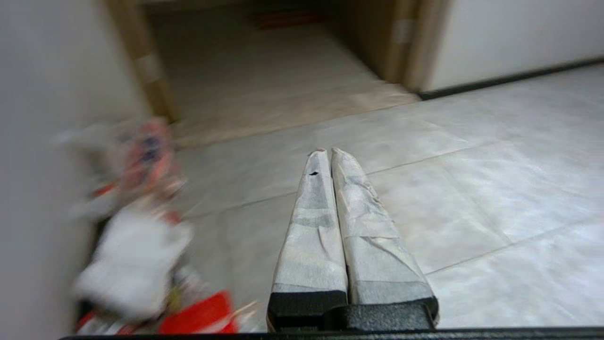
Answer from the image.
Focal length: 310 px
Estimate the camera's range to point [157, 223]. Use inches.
33

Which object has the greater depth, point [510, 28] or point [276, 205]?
point [510, 28]

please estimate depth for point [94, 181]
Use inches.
39

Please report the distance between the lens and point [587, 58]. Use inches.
64

